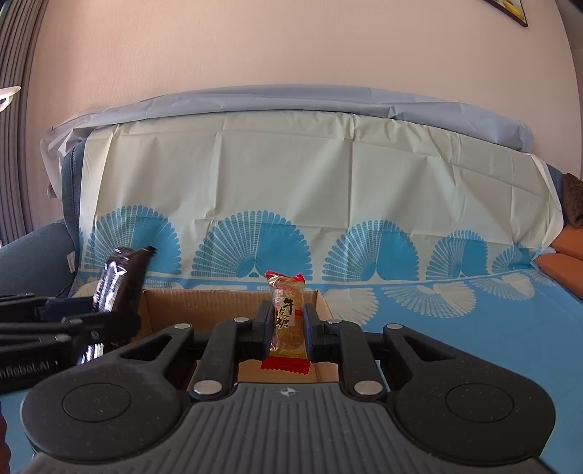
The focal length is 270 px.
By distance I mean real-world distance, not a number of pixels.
* **pixel (234, 40) to pixel (466, 89) dist:** 83.0 centimetres
* **range to the small candy at (287, 317):** 12.5 centimetres
* **the sofa at (474, 314) observed depth:** 51.9 centimetres
* **pixel (380, 208) observed depth:** 65.1 centimetres
* **nearest to cam (the open box at (204, 303)|pixel (466, 89)):** the open box at (204, 303)
* **depth gap pixel (234, 40) vs pixel (331, 350):** 57.0 centimetres
* **depth at pixel (345, 113):** 63.4 centimetres
